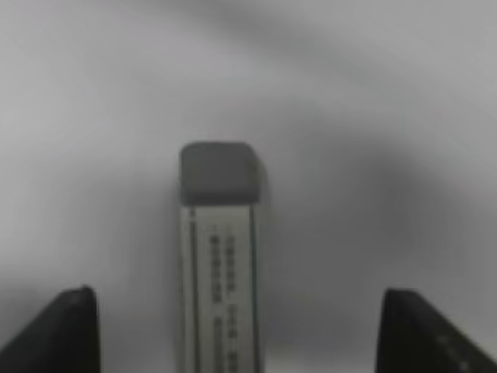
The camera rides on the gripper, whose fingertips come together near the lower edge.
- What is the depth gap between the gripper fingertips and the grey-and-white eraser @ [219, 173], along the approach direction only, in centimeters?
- Around 3.3 centimeters.
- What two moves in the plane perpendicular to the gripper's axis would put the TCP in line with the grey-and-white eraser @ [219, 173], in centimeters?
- Left by 0.3 centimeters, then up by 2.0 centimeters.
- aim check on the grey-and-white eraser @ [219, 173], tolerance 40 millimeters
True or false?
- True.
